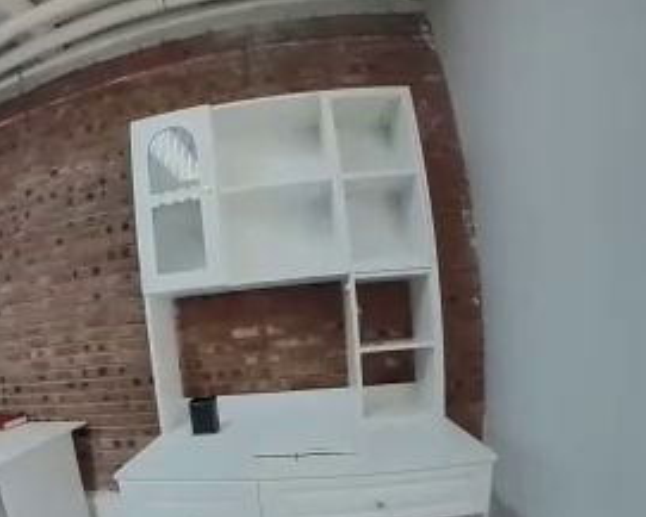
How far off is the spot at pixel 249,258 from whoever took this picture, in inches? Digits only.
57.2

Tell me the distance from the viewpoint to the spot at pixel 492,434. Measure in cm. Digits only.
141.7

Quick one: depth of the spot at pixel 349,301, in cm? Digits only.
126.3

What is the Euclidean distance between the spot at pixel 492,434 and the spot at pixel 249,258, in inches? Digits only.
50.7

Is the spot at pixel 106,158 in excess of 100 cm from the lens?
yep

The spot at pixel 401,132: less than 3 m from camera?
yep

